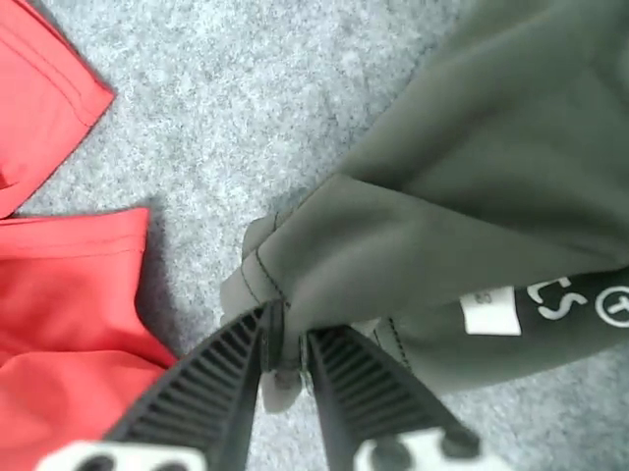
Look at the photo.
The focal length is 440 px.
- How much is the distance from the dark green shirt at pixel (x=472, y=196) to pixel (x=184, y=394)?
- 10.2 cm
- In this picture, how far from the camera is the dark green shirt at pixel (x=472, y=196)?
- 14.1 cm
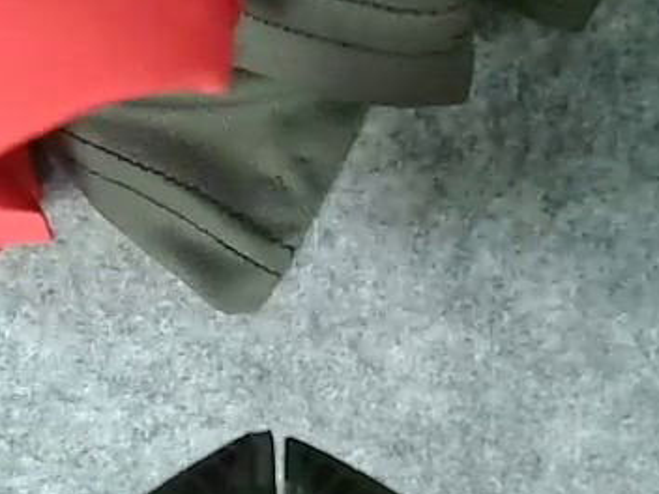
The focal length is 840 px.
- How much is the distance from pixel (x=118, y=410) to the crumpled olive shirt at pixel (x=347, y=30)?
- 10.7 cm
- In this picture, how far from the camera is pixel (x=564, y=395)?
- 17.3 cm
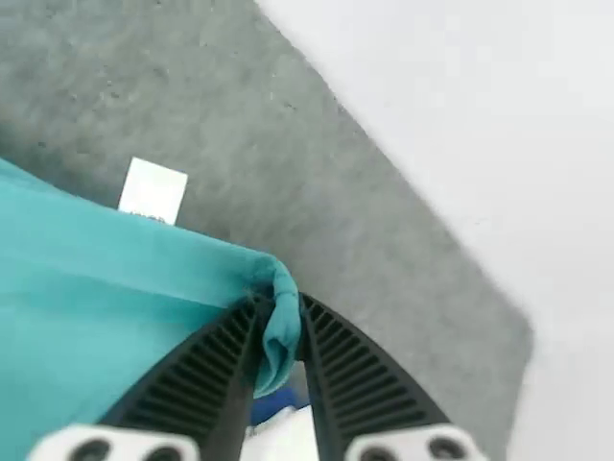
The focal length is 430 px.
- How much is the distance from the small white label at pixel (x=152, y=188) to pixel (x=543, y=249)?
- 31.4 cm
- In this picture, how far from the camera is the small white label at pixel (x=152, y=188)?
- 24.2 cm
